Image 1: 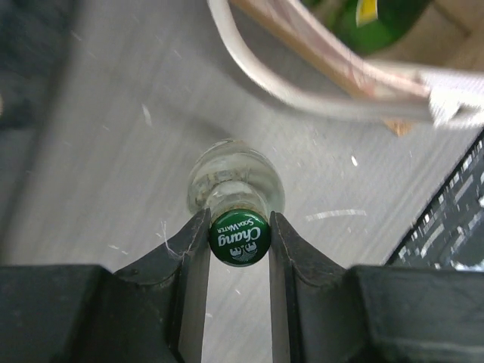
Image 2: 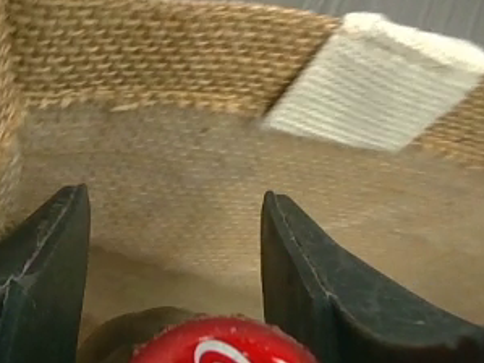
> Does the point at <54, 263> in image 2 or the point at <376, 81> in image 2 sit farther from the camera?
the point at <376, 81> in image 2
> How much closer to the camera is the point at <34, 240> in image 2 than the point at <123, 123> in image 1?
27.0 cm
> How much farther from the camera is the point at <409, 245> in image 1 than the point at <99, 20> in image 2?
28.8 cm
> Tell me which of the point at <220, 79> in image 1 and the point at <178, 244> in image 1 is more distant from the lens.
the point at <220, 79> in image 1
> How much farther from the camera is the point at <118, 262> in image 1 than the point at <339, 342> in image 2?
33.7 cm
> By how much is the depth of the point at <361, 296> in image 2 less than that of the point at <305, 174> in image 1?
29.7 cm
